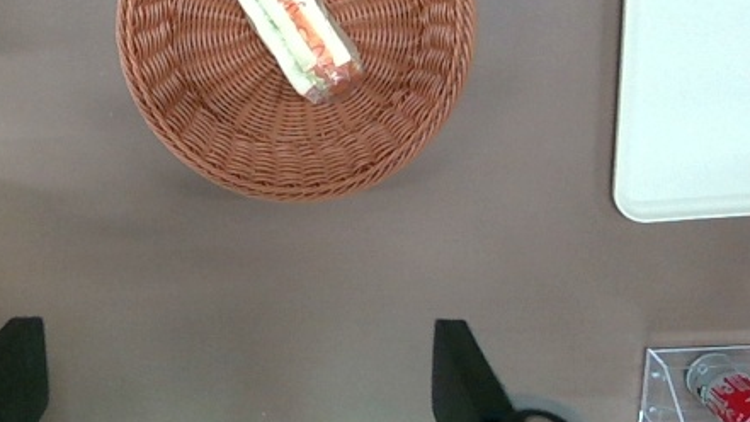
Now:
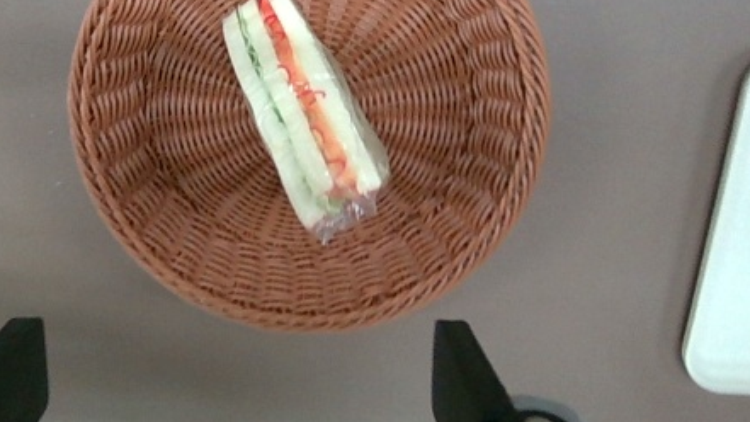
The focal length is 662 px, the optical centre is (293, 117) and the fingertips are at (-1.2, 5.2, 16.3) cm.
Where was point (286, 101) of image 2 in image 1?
[277, 13]
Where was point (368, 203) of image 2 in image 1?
[343, 70]
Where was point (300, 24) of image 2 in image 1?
out of view
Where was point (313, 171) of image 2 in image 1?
[302, 55]
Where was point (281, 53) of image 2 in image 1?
out of view
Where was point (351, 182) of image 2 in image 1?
[329, 60]
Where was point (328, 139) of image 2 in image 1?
[310, 33]
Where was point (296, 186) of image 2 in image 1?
[291, 68]
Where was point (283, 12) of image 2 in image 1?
out of view
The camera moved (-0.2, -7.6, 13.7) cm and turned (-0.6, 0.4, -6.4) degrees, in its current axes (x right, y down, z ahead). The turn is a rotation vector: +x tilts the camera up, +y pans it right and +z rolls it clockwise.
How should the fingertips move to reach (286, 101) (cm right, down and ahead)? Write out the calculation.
Same point in image 1: (277, 13)
Lens distortion: small
With the camera's turn undone = (277, 13) rotated by (0.6, -0.4, 6.4) degrees = (284, 4)
Disparity in y = 4 − 101 = -97 px
Pixels from centre = 4 − 117 = -113 px
Depth = (focal length × move down − pixels from centre × move ahead) ÷ disparity = (662 × (-7.6) − (-113) × 13.7) ÷ (-97) = (-5031.2 − (-1548.1)) ÷ (-97) = -3483.1 ÷ (-97) = 35.9 cm
Right of the camera = (x − centre x) × depth ÷ focal length = (286 − 293) × 35.9 ÷ 662 = -0.4 cm
Down from the camera = (y − centre y) × depth ÷ focal length = (101 − 117) × 35.9 ÷ 662 = -0.9 cm
Offset = (right, down, depth) − fingertips = (-0.4, -0.9, 35.9) − (-1.2, 5.2, 16.3) = (0.8, -6.1, 19.6) cm
Between the fingers? no
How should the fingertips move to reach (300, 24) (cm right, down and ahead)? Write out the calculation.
Same point in image 1: out of view, so can't triangulate
Depth ≈ 38.1 cm
Right of the camera = (x − centre x) × depth ÷ focal length = (300 − 293) × 38.1 ÷ 662 = 0.4 cm
Down from the camera = (y − centre y) × depth ÷ focal length = (24 − 117) × 38.1 ÷ 662 = -5.4 cm
Offset = (right, down, depth) − fingertips = (0.4, -5.4, 38.1) − (-1.2, 5.2, 16.3) = (1.6, -10.6, 21.8) cm
Between the fingers? no
